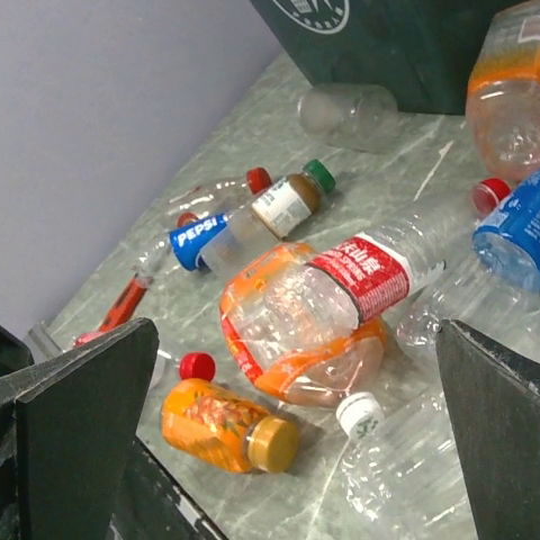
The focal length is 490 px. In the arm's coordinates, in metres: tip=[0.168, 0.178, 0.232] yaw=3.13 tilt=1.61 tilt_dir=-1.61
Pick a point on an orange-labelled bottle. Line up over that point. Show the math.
Orange-labelled bottle: pixel (217, 426)
Where the gripper would land: (500, 519)
Offset right in the picture ~ -0.179 m
Offset up in the picture ~ 0.077 m
Picture right, in the arm's axes = (cos(yaw), sin(yaw)) = (cos(3.13), sin(3.13)) = (-1.000, 0.012)
Picture up, in the arm's axes = (-sin(yaw), cos(yaw)) = (-0.012, -1.000)
Move = offset right * picture right + offset up * picture up = -0.179 * (-1.000, 0.012) + 0.077 * (-0.012, -1.000) = (0.178, -0.079) m
Target = tip + move = (0.168, 0.178) + (0.178, -0.079) = (0.346, 0.099) m
Distance to move = sqrt(0.178**2 + (-0.079)**2) = 0.195 m
Lined up before the move (within 0.02 m)? 0.195 >= 0.02, so no
